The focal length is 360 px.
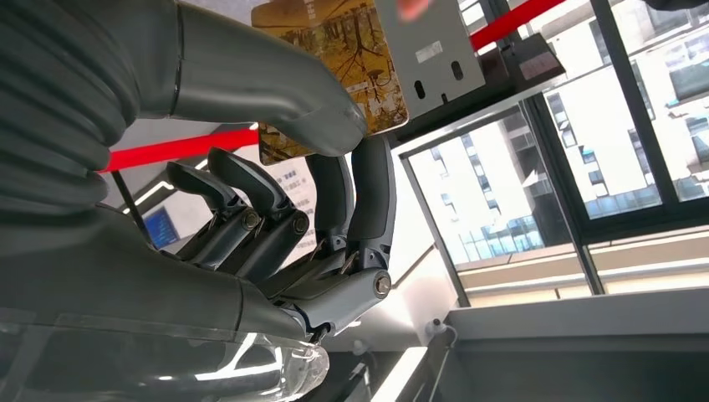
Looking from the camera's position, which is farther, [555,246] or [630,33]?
[555,246]

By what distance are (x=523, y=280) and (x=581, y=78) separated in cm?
199.3

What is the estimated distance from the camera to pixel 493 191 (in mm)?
3653

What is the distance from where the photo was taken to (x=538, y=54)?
0.864 meters

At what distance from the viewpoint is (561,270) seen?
3.522 meters

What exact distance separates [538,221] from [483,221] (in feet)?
1.700

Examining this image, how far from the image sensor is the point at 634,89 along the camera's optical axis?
2.705 m

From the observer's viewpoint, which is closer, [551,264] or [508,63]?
[508,63]

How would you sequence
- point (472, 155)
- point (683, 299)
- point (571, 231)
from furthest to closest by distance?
1. point (472, 155)
2. point (571, 231)
3. point (683, 299)

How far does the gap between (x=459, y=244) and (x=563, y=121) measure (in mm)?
1613

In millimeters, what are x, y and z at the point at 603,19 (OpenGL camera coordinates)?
(1881, 1402, -2693)

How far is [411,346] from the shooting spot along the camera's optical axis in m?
3.284

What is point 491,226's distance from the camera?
148.04 inches

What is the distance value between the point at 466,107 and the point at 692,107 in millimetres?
2818

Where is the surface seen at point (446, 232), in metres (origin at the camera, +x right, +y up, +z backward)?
(1.028, -0.300, -4.037)

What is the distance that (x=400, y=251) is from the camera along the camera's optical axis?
11.400ft

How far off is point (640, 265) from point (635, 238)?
0.845 feet

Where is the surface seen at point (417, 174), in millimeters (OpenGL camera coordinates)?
(714, 348, -4068)

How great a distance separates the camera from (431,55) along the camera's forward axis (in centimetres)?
88.5

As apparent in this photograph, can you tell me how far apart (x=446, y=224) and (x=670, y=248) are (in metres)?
1.944

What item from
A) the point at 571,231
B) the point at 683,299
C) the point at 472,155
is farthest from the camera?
the point at 472,155

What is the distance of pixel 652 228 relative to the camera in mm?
2786

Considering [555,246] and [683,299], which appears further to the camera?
[555,246]
